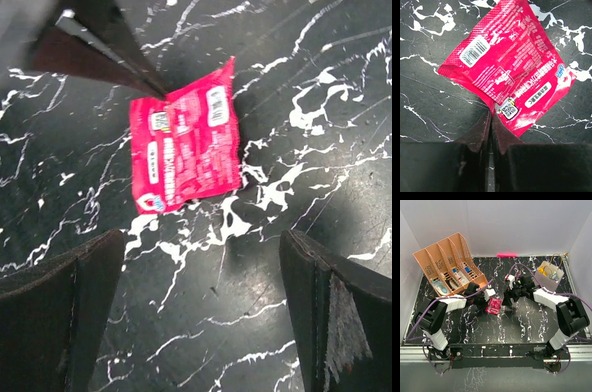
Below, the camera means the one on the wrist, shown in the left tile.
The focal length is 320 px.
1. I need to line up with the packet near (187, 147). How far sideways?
left 0.4 in
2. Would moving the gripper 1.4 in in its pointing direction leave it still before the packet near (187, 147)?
yep
